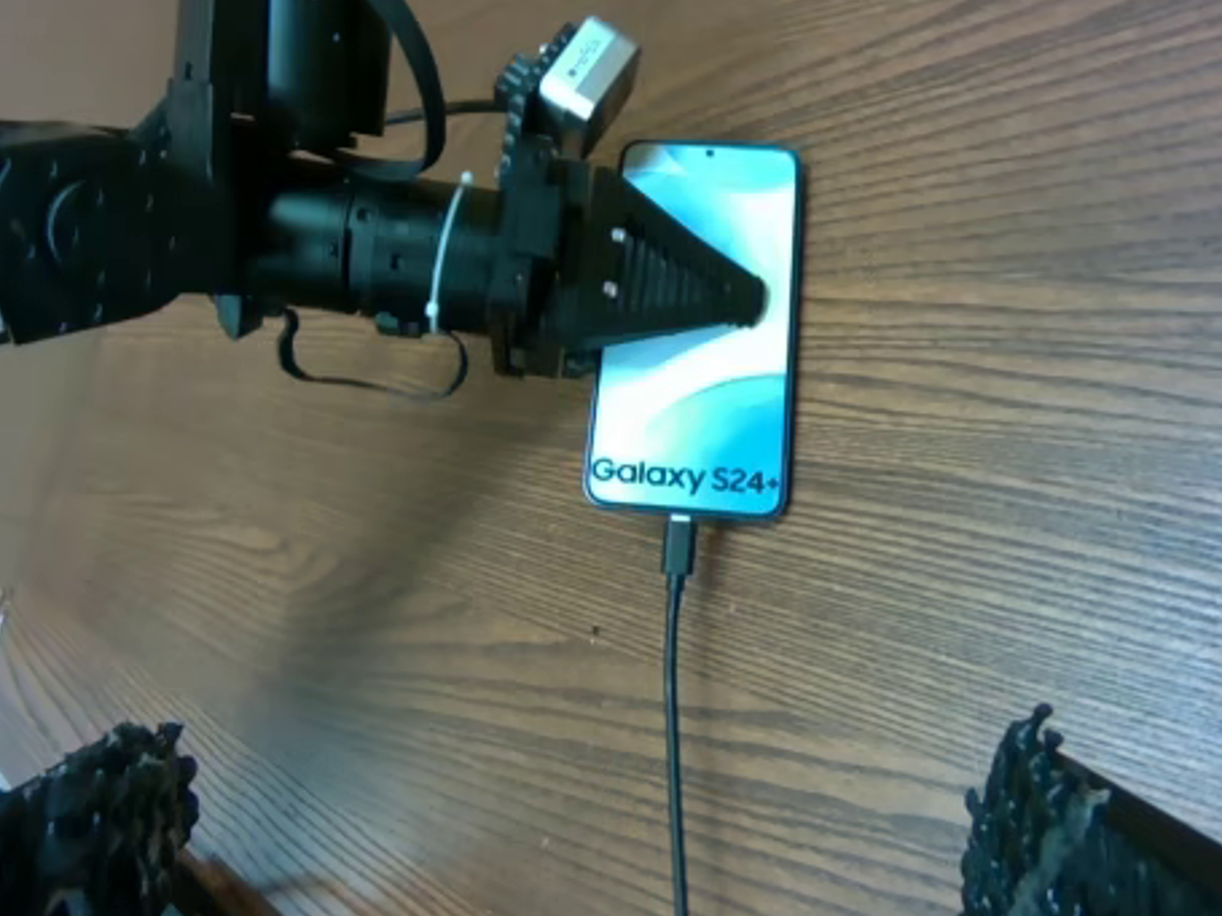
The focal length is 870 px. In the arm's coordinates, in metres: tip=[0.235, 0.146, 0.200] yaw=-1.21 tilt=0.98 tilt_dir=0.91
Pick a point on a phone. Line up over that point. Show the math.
Phone: at (688, 458)
Where the gripper would land: (1039, 785)
Offset right in the picture ≈ -0.105 m
Offset up in the picture ≈ 0.120 m
Picture right, in the arm's axes = (cos(yaw), sin(yaw)) = (cos(-1.21), sin(-1.21)) = (0.353, -0.936)
Picture up, in the arm's axes = (-sin(yaw), cos(yaw)) = (0.936, 0.353)
Move = offset right × picture right + offset up × picture up = -0.105 × (0.353, -0.936) + 0.120 × (0.936, 0.353) = (0.075, 0.141) m
Goal = tip + move = (0.235, 0.146) + (0.075, 0.141) = (0.310, 0.287) m
Distance to move = √(0.075² + 0.141²) = 0.160 m
Already lined up (within 0.02 m)? 0.160 ≥ 0.02, so no
